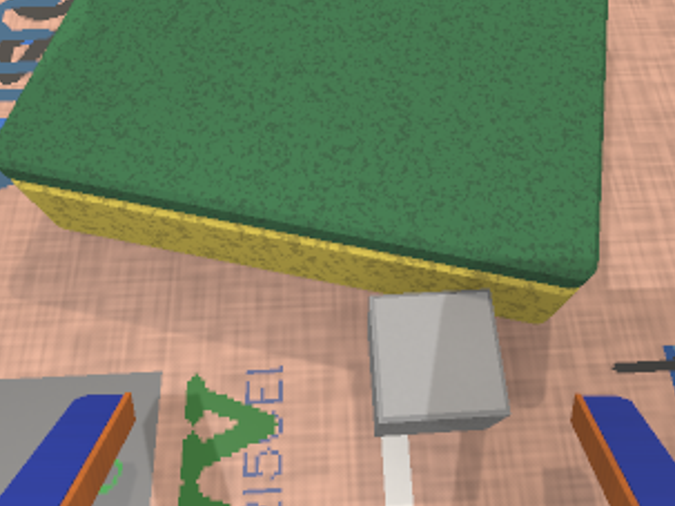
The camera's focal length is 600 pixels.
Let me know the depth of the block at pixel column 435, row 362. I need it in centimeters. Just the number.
8.9
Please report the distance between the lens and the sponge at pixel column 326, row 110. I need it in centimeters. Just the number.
9.8
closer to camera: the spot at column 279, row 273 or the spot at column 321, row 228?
spot at column 321, row 228
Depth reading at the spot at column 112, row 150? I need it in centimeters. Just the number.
9.6
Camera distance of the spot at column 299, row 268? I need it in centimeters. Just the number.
10.9
